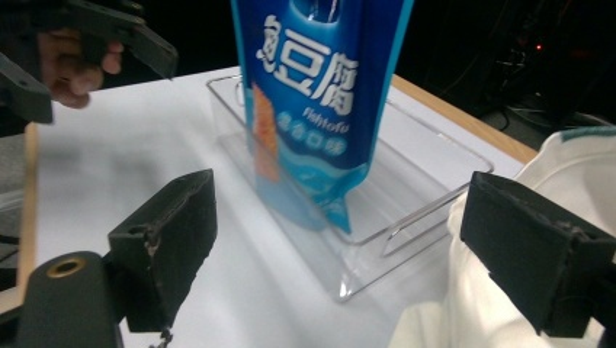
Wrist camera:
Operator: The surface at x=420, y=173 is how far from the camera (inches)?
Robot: about 14.5 inches
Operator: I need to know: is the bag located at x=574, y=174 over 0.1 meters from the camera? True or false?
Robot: true
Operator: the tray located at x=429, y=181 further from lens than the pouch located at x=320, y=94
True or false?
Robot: true
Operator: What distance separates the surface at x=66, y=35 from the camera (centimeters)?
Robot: about 24.9 centimeters
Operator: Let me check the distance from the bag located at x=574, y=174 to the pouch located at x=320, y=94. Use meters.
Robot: about 0.163 meters
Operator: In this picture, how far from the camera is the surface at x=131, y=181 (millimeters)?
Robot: about 333 millimeters
